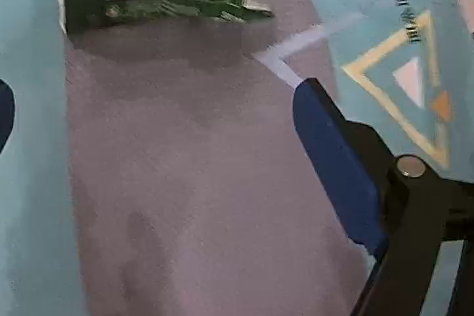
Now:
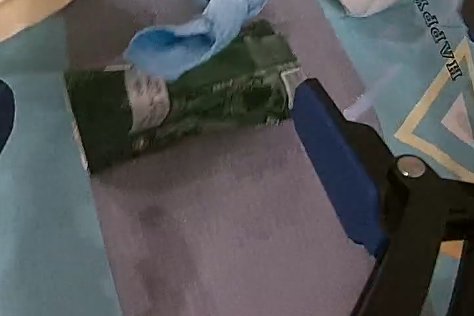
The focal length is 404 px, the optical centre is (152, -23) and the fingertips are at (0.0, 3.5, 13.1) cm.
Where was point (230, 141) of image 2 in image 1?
[192, 30]
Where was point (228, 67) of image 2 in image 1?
out of view
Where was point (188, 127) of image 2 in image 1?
[156, 7]
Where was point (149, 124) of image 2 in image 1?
out of view
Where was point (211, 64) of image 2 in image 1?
out of view
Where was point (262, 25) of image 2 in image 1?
out of view
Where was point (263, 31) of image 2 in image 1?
out of view
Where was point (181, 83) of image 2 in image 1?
out of view
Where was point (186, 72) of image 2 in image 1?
out of view
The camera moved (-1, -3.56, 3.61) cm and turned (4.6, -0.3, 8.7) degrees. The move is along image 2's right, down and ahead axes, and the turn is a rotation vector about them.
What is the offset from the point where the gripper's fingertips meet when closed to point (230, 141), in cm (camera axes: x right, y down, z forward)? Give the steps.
Match in image 1: (192, 30)
Lens distortion: too large to triangulate
Depth by eye ~ 18.8 cm
Right of the camera ~ 4.0 cm
Down from the camera ~ 8.2 cm
From the fingertips = (right, down, depth) - fingertips = (4.0, 8.2, 18.8) - (0.0, 3.5, 13.1) = (4.0, 4.7, 5.7) cm
Is that point where the fingertips would close? no
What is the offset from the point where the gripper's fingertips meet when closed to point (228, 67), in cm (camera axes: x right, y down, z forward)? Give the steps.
Match in image 1: out of view, so can't triangulate
Depth by eye ~ 17.6 cm
Right of the camera ~ 3.4 cm
Down from the camera ~ 4.1 cm
From the fingertips = (right, down, depth) - fingertips = (3.4, 4.1, 17.6) - (0.0, 3.5, 13.1) = (3.4, 0.6, 4.5) cm
Is that point where the fingertips would close? no
